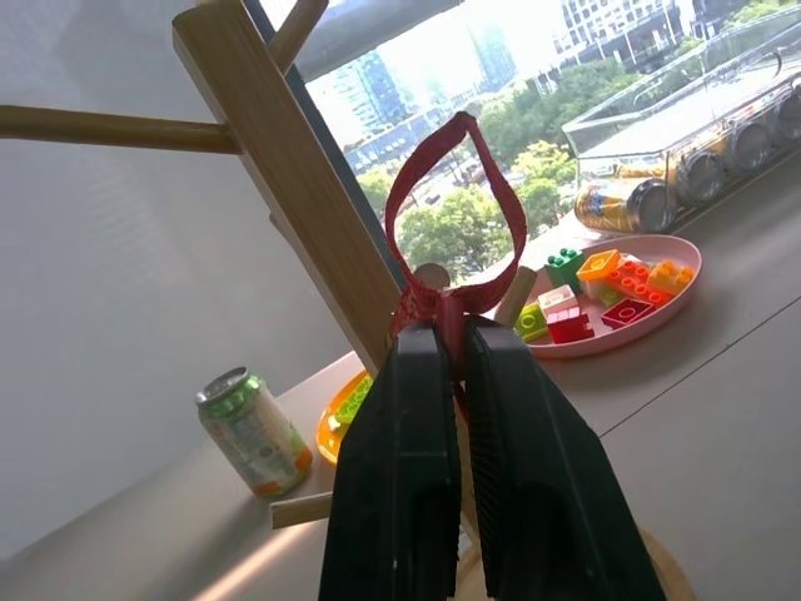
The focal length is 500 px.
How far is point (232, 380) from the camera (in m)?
0.44
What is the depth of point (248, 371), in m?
0.45
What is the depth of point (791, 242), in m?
0.44
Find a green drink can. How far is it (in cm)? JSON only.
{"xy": [240, 413], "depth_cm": 42.9}
